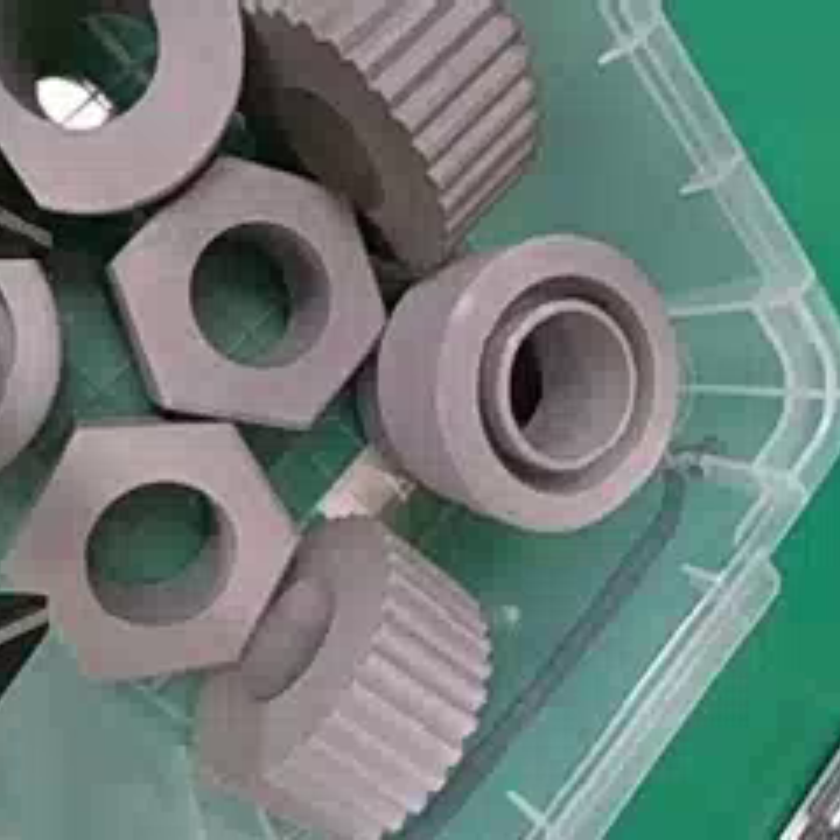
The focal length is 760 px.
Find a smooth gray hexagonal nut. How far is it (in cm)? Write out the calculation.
Position in the image: (152, 628)
Endpoints: (87, 674), (222, 425)
Apparent size = √((222 − 87)² + (674 − 425)²) = 283 px
Physical size ≈ 9.3 cm
Depth = focal length × physical size ÷ apparent size = 760 × 9.3 ÷ 283 = 25.0 cm
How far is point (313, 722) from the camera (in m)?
0.228
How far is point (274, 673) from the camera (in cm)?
26.5
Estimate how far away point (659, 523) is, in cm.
27.6
